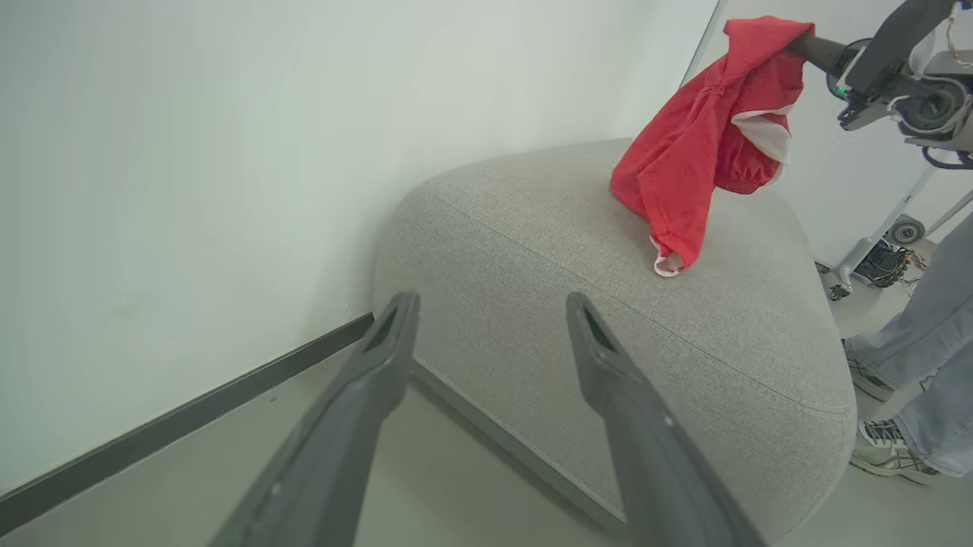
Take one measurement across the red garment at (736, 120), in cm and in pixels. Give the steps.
True span ~ 23.7 cm
Edges: (650, 230), (812, 24)
Apparent span = sqrt((812 - 650)**2 + (230 - 24)**2) = 262 px
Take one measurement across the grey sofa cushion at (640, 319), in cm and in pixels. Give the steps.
True span ~ 51.2 cm
Edges: (454, 170), (837, 478)
Apparent span = sqrt((837 - 454)**2 + (478 - 170)**2) = 491 px
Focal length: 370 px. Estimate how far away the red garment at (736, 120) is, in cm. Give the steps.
Depth = focal length * true span / apparent span = 370 * 23.7 / 262 = 33.5 cm
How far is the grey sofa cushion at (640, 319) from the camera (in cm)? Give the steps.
Depth = focal length * true span / apparent span = 370 * 51.2 / 491 = 38.6 cm
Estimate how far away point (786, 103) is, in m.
0.343
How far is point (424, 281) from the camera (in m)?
0.444
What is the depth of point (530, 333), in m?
0.391
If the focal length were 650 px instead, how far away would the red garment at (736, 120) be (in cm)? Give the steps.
Depth = focal length * true span / apparent span = 650 * 23.7 / 262 = 58.8 cm
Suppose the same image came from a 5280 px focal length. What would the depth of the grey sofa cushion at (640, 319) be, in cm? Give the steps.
Depth = focal length * true span / apparent span = 5280 * 51.2 / 491 = 550.6 cm
